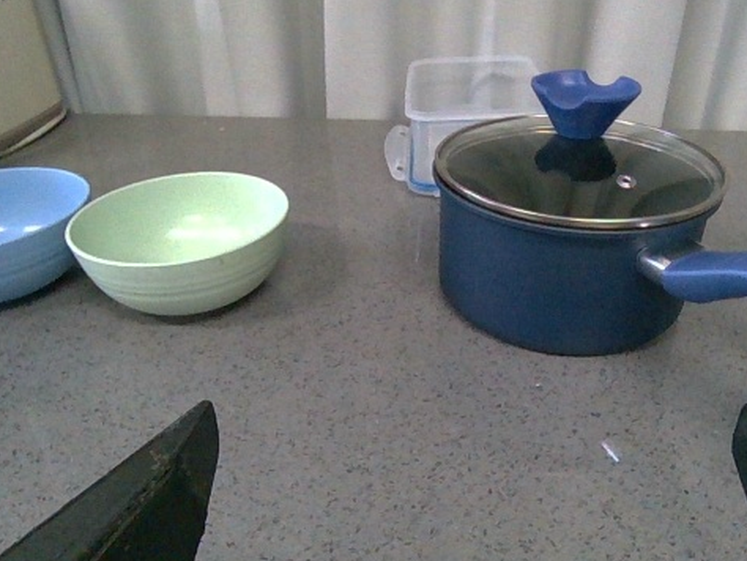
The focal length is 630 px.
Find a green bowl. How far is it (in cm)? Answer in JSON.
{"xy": [182, 243], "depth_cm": 45.1}
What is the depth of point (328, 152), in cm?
65.0
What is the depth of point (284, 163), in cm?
62.6
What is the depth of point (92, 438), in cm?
30.7
